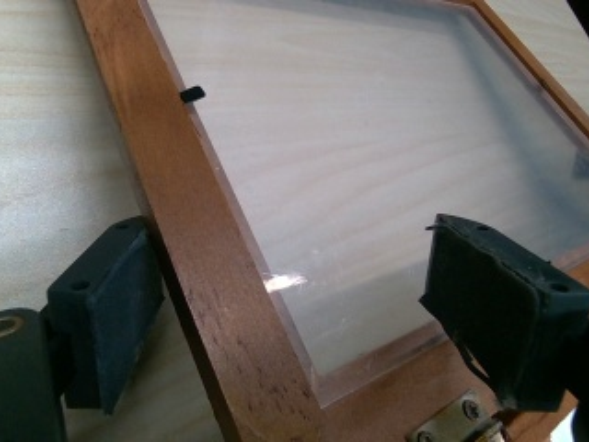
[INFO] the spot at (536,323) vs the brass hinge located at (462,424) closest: The spot at (536,323)
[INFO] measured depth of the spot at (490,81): 27.8 centimeters
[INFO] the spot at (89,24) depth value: 9.1 centimeters
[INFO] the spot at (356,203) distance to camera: 16.6 centimeters
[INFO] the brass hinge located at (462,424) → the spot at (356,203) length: 9.4 centimeters
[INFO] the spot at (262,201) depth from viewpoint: 14.1 centimeters
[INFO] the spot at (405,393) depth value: 8.5 centimeters
